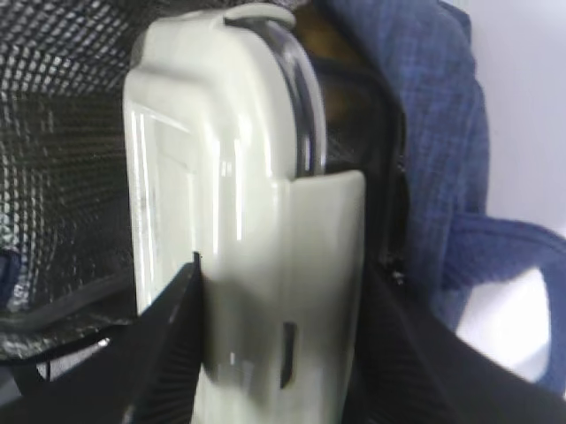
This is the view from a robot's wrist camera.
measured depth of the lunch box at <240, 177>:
0.09 metres.
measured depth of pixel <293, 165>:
0.08 metres.
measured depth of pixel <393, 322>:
0.09 metres.
